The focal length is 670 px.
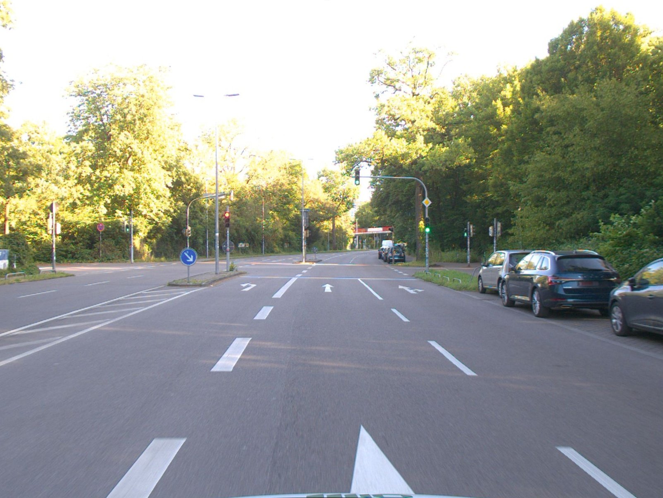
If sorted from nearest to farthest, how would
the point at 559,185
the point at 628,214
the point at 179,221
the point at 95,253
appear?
the point at 628,214, the point at 559,185, the point at 95,253, the point at 179,221

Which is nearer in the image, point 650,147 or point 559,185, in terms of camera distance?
point 650,147

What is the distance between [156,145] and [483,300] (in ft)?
134

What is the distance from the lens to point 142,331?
12146mm

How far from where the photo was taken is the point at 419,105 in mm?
53222

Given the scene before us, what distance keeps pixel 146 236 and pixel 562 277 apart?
48.5 m

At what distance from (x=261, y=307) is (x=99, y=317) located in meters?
4.25

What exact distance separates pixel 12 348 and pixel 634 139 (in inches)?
1093

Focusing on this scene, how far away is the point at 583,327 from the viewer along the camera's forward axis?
1369 centimetres

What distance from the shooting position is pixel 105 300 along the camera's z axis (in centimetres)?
1849

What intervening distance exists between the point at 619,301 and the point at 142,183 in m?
47.0

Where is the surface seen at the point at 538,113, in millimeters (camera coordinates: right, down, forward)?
(10380, -6463, 33605)

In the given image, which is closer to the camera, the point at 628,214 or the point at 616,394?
the point at 616,394

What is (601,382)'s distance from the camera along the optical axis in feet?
26.3

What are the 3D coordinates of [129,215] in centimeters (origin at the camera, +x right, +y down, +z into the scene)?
(-1836, -292, 6072)

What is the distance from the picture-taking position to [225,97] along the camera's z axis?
1319 inches

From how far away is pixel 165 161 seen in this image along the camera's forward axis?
54465mm

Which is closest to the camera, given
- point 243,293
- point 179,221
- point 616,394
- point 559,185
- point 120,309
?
point 616,394

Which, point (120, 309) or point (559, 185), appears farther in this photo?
point (559, 185)

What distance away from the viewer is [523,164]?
39.4 meters

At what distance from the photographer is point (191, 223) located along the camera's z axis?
66690 mm

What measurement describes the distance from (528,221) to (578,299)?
17389mm

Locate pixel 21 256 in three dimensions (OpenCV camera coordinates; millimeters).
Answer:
(-17171, 393, 36913)
